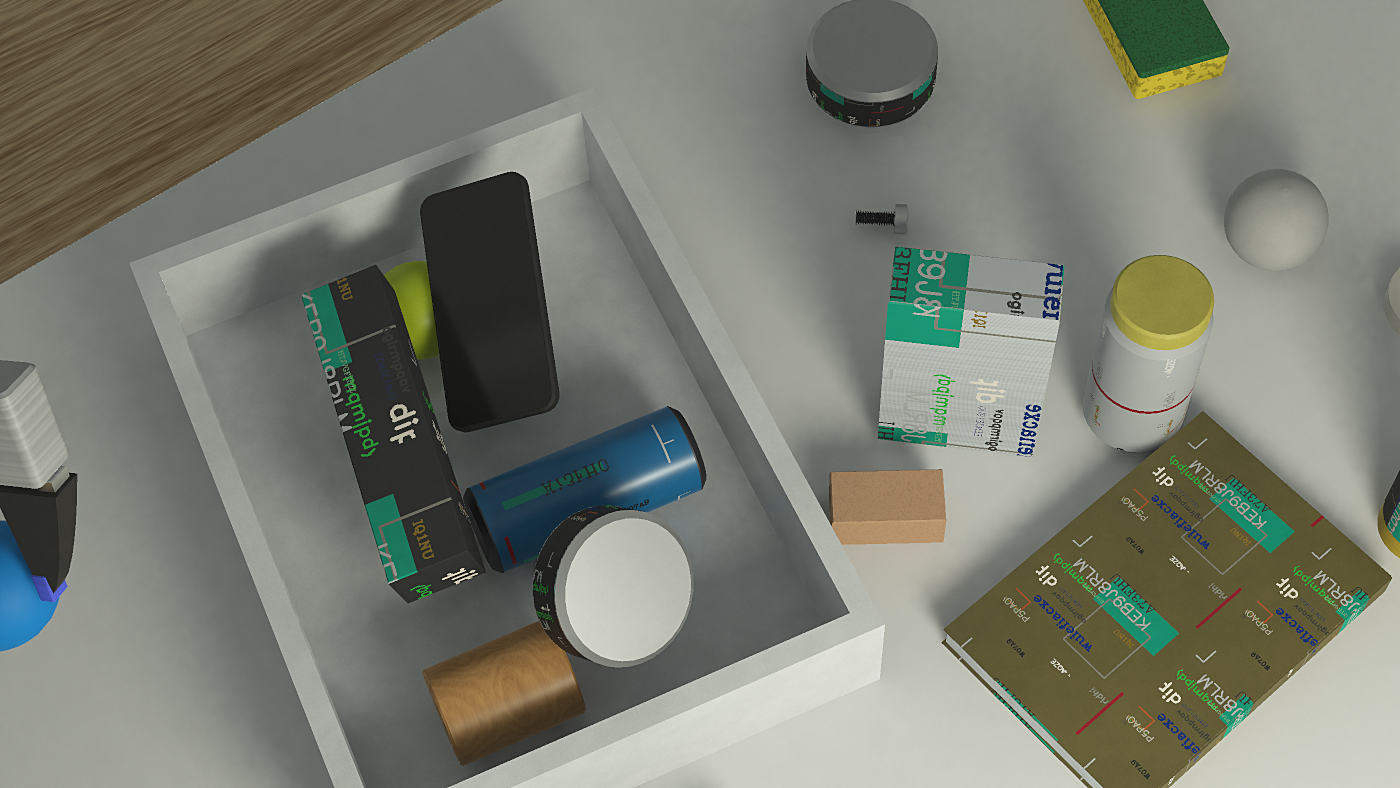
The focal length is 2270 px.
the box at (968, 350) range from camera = 1.26 m
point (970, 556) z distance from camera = 1.32 m
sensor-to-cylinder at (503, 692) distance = 1.22 m
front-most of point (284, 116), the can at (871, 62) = the can at (871, 62)
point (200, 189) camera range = 1.47 m
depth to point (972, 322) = 1.23 m
